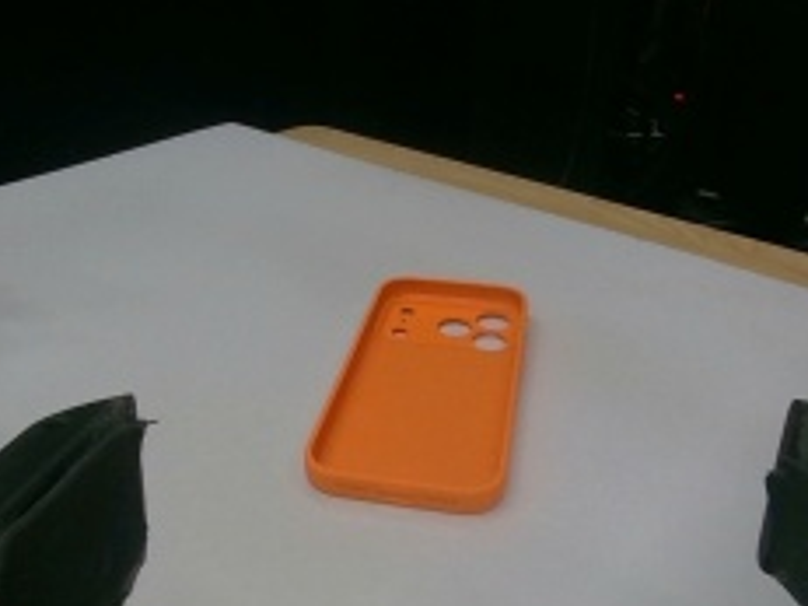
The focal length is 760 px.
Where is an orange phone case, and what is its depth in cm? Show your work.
Position in the image: (410, 439)
Opposite edges: (340, 380), (514, 404)
Size in pixels = √((514 - 340)² + (404 - 380)²) = 176 px
True size ≈ 7.5 cm
Depth = focal length × true size / size in pixels = 760 × 7.5 / 176 = 32.4 cm
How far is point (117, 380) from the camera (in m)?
0.34
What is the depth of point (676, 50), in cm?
187.0
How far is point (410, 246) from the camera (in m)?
0.46
